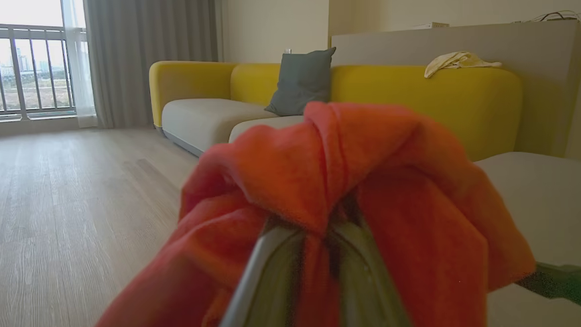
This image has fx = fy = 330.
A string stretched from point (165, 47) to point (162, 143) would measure 125 cm.
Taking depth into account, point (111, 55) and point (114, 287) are 271 cm apart.
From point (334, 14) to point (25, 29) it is 258 cm.
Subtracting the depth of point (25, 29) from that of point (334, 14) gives -56 cm.
